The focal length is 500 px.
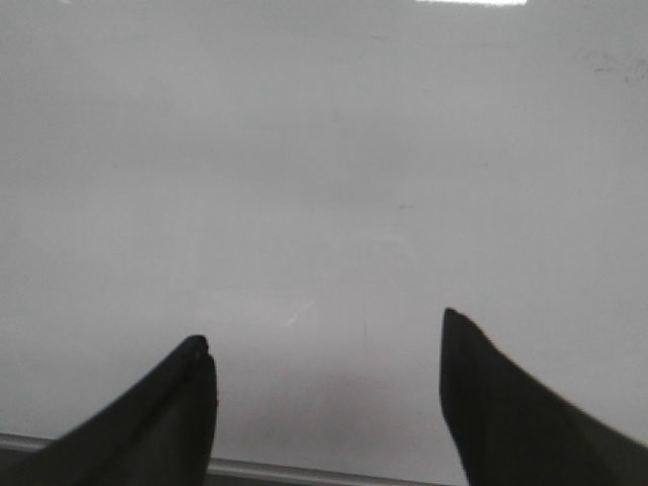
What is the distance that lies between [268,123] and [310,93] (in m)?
0.03

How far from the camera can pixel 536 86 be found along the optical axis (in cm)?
27.2

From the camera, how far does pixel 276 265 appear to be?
33.7 cm

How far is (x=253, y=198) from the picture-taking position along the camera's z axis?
319mm

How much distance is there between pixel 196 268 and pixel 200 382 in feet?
0.82

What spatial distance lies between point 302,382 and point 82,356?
0.564 ft

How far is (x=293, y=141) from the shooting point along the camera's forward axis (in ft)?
0.99

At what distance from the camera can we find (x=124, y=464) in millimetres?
68

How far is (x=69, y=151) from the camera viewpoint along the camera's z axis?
0.32 metres

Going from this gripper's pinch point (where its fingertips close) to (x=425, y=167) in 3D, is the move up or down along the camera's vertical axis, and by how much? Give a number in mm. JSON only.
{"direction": "up", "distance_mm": 70}

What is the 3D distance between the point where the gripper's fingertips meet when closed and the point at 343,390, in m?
0.27

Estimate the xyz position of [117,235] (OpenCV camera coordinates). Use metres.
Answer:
(-0.139, 0.003, 0.342)

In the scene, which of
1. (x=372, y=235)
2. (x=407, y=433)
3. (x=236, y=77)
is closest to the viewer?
(x=236, y=77)

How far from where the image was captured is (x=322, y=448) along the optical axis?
15.82 inches

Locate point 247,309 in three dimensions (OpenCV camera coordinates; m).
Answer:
(-0.052, 0.055, 0.354)

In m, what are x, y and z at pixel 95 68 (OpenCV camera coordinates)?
(-0.133, -0.096, 0.297)

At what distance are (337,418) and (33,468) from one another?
344mm

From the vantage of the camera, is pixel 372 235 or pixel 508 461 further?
pixel 372 235

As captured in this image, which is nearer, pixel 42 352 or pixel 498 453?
pixel 498 453

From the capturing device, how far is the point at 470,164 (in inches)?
11.57

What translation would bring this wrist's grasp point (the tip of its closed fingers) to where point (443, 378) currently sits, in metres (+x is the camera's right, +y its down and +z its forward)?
(0.026, 0.002, 0.000)

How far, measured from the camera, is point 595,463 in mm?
64

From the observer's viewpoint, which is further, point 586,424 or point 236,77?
point 236,77

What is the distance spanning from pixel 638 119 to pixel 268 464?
36.2 centimetres

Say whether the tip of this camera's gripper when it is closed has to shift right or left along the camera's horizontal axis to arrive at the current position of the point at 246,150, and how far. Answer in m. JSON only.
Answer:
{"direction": "left", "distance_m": 0.049}

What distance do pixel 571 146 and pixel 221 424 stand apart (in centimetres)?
32.3

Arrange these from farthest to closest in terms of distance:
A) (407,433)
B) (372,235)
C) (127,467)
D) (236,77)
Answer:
(407,433)
(372,235)
(236,77)
(127,467)
